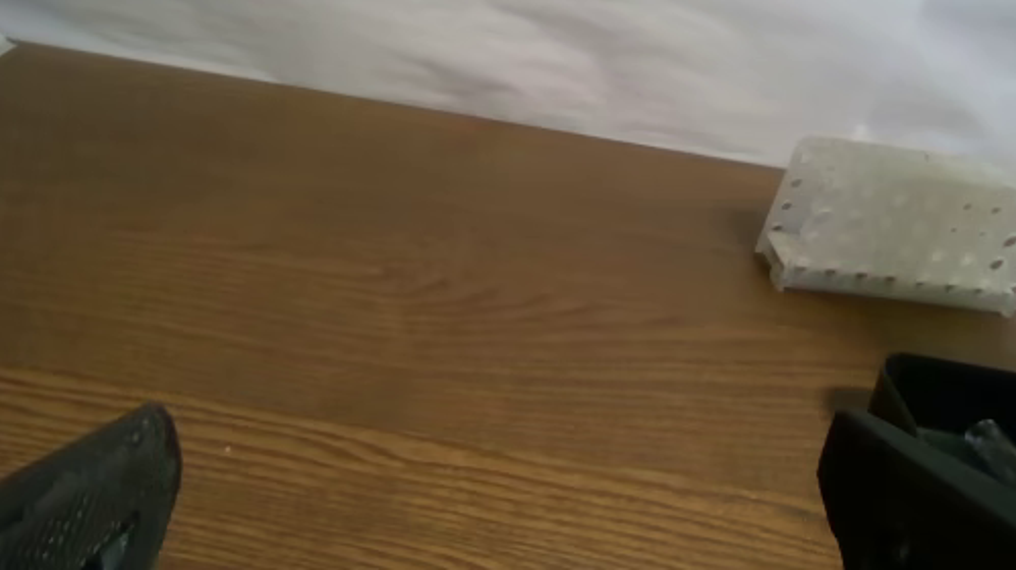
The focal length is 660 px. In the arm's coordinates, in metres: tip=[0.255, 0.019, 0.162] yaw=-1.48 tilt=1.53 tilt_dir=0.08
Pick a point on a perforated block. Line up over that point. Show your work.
Perforated block: at (917, 224)
Where the gripper would land: below the image
Error right in the image: about 0.282 m
Error up in the image: about 0.330 m
Image right, in the arm's axes = (cos(yaw), sin(yaw)) = (cos(-1.48), sin(-1.48)) = (0.091, -0.996)
Image up, in the arm's axes = (-sin(yaw), cos(yaw)) = (0.996, 0.091)
Move = error right * image right + error up * image up = 0.282 * (0.091, -0.996) + 0.330 * (0.996, 0.091) = (0.354, -0.251) m
Goal = tip + move = (0.255, 0.019) + (0.354, -0.251) = (0.609, -0.232) m
Length of the move = sqrt(0.354^2 + (-0.251)^2) = 0.434 m
Lined up before the move (within 0.02 m)? 0.434 >= 0.02, so no
